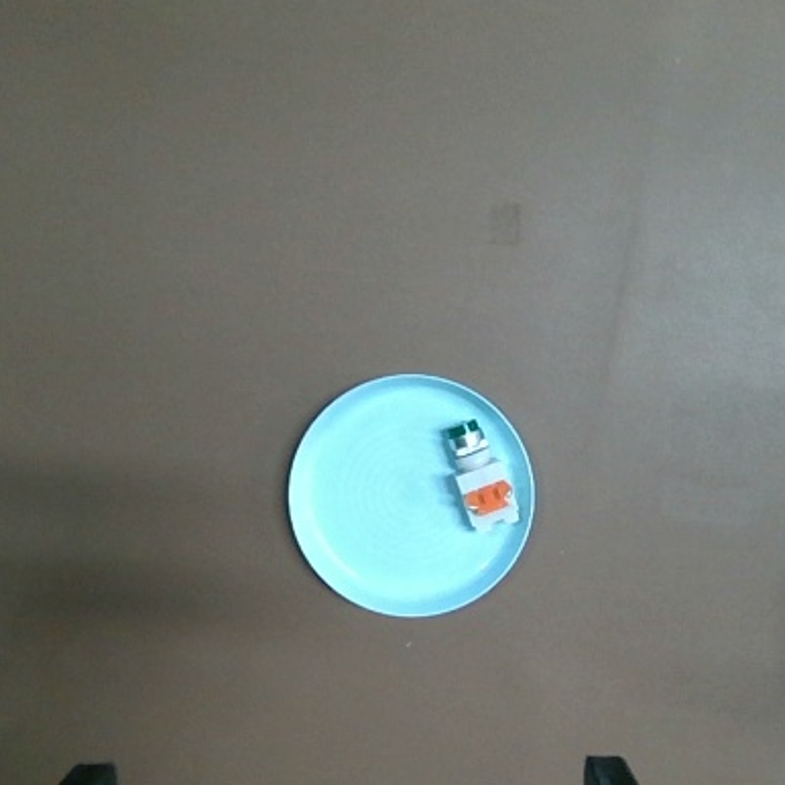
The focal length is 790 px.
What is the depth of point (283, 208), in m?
0.579
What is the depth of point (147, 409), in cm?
60.2
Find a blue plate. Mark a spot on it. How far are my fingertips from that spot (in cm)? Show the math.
Where the fingertips would meet: at (356, 778), depth ≈ 16.4 cm
Blue plate: at (383, 531), depth ≈ 60.7 cm
Forward = object depth - fingertip depth = 60.7 - 16.4 = 44.3 cm
Right of the fingertips ≈ -0.7 cm
Down from the fingertips ≈ -2.3 cm
Straight-line distance = √(forward² + right² + down²) = √(44.3² + (-0.7)² + (-2.3)²) = 44.4 cm
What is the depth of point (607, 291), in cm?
58.2
